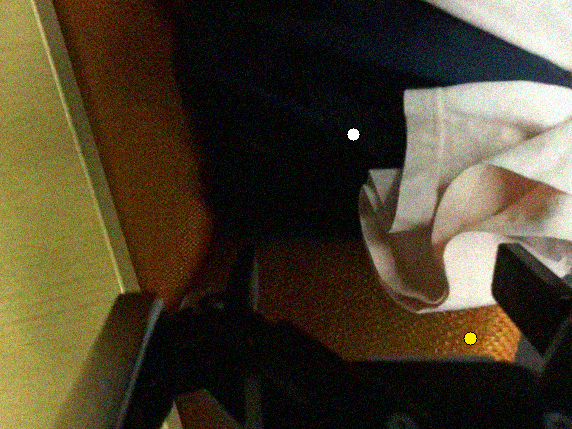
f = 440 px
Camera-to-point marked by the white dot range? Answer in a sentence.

The camera is separated from the point marked by the white dot by 29.0 centimeters.

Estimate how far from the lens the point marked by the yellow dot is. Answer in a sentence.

From where the picture was taken, the point marked by the yellow dot is about 27.2 centimeters away.

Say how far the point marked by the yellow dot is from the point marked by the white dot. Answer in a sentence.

A string stretched from the point marked by the yellow dot to the point marked by the white dot would measure 15.1 centimeters.

